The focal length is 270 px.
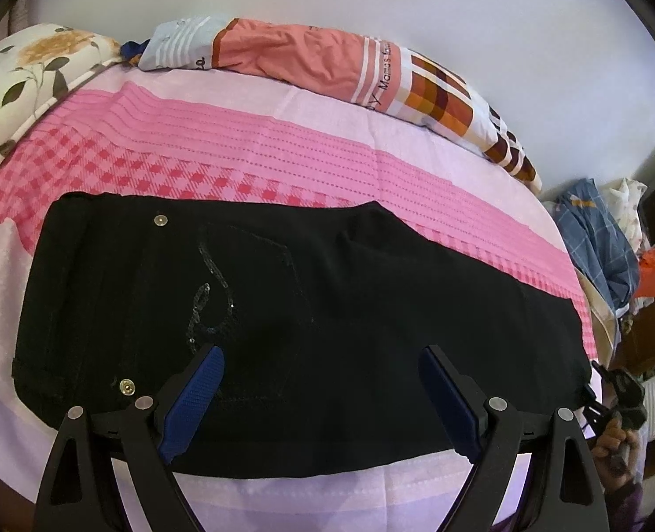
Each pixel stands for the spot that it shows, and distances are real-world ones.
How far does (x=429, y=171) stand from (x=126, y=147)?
0.440 m

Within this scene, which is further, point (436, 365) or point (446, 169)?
point (446, 169)

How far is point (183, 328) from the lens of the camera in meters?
0.149

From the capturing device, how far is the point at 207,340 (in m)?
0.153

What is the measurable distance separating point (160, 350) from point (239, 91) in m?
0.403

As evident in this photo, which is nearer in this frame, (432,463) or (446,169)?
(432,463)

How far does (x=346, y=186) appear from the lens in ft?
1.006

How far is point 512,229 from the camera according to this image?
430 millimetres

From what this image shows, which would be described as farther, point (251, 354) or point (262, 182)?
point (262, 182)

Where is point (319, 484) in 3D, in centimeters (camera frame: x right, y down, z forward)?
(-0.4, 14.9, 14.0)

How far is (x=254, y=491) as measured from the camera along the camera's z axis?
12.5 cm

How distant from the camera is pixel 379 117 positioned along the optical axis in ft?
1.498

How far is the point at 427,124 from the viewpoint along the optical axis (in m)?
0.494

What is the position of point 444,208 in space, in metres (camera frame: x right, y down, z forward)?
(0.169, -0.083, 0.361)

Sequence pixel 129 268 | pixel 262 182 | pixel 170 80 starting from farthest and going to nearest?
pixel 170 80, pixel 262 182, pixel 129 268

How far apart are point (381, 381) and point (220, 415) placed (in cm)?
11.9

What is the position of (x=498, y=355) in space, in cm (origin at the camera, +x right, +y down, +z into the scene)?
(19.3, 9.9, 24.8)

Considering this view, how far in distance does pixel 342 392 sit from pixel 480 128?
62.2 cm

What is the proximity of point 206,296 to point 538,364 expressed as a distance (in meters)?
0.398

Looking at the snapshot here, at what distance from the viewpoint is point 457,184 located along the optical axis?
0.422 metres

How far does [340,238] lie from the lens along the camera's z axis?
0.236m

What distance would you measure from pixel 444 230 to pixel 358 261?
169 millimetres

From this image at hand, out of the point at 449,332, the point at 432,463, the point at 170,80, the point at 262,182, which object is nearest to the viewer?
the point at 432,463
